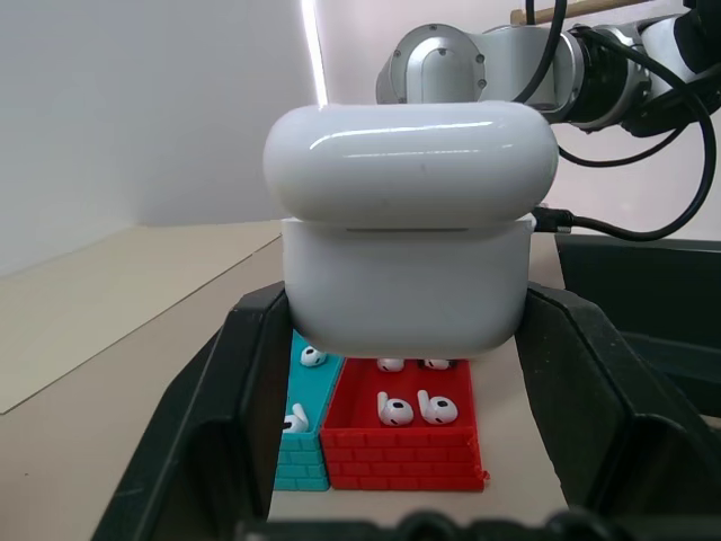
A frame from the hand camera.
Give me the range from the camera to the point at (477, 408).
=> 245 millimetres
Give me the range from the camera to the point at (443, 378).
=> 272 millimetres
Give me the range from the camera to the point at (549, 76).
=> 273 millimetres
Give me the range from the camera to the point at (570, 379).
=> 71 millimetres
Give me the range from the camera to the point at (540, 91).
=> 272 millimetres
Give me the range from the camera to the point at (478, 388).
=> 262 millimetres
